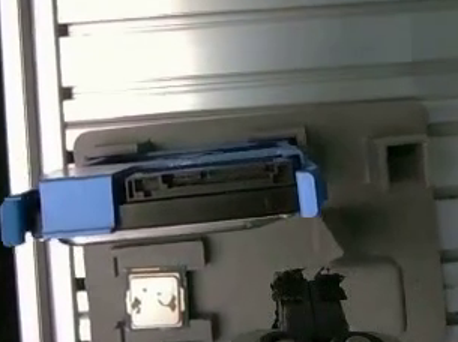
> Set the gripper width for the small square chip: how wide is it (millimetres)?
36
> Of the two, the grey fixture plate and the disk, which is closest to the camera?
disk
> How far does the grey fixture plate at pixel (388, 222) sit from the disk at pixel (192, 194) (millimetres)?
185
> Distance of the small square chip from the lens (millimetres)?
347
